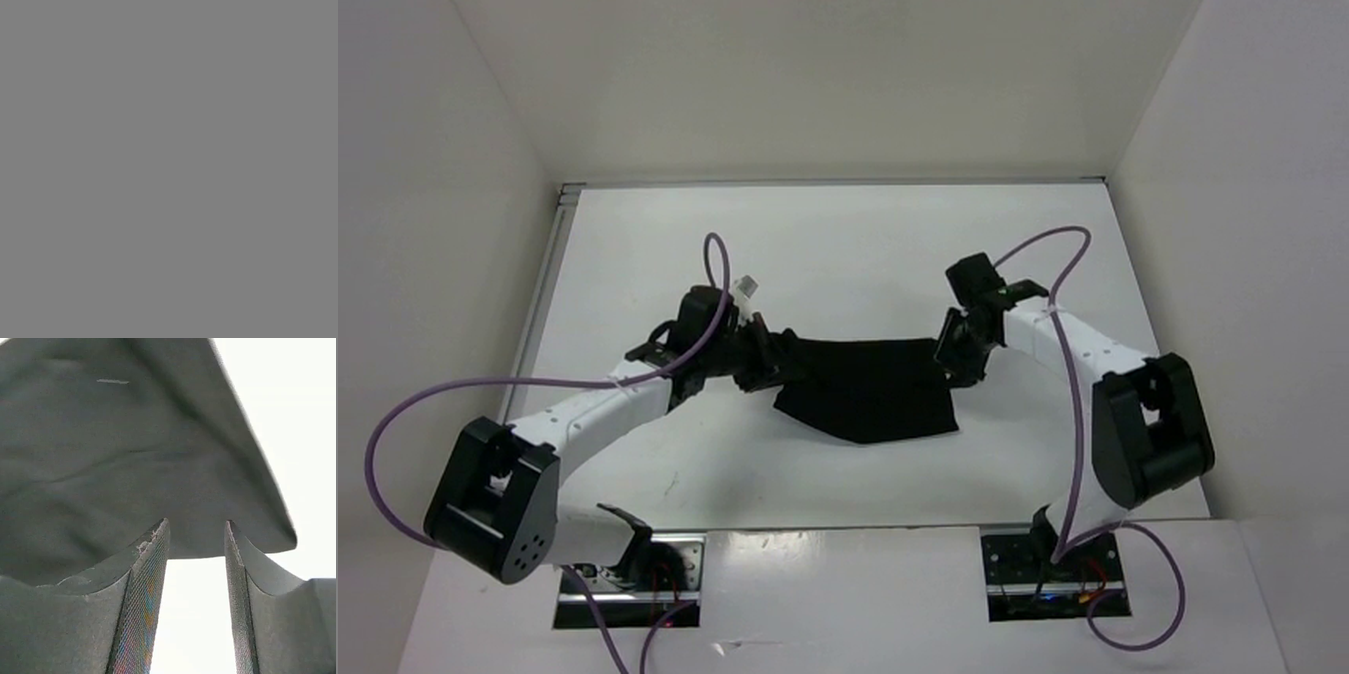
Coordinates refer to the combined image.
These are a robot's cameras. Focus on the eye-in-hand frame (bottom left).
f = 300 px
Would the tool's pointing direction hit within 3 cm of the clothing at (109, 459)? No
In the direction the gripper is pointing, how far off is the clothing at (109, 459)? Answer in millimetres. Roughly 61 mm
